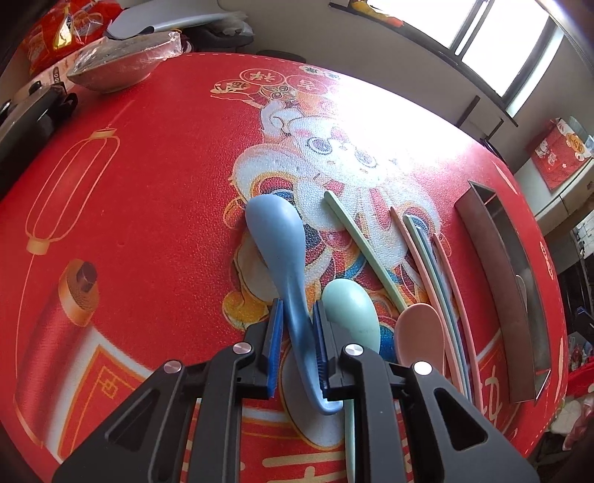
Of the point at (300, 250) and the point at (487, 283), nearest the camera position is the point at (300, 250).
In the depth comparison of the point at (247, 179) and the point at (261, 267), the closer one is the point at (261, 267).
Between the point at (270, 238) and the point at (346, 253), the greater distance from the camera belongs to the point at (346, 253).
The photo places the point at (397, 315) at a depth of 14.6 centimetres.
